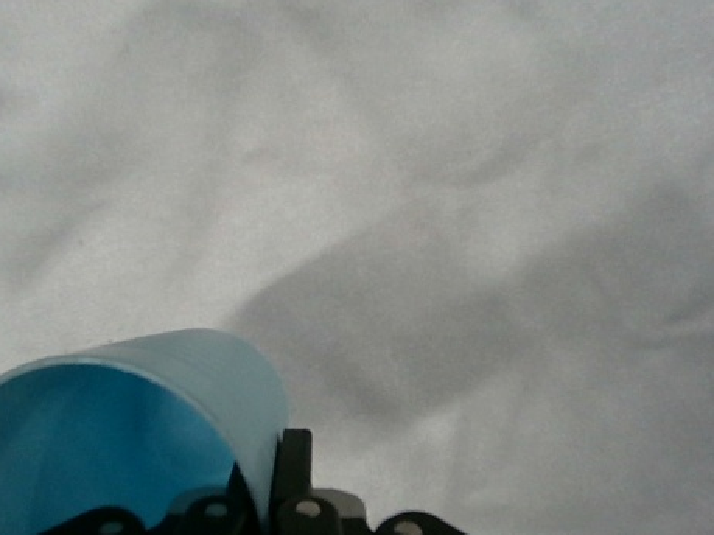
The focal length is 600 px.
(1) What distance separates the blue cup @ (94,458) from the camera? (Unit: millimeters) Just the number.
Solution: 169
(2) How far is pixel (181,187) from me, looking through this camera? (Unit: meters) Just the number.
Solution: 0.246
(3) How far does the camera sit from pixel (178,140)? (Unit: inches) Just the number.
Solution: 9.7
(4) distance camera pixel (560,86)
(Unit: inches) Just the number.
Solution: 9.9
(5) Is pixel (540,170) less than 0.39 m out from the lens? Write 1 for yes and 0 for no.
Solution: 1
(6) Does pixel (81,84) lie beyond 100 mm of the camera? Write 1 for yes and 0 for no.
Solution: 1
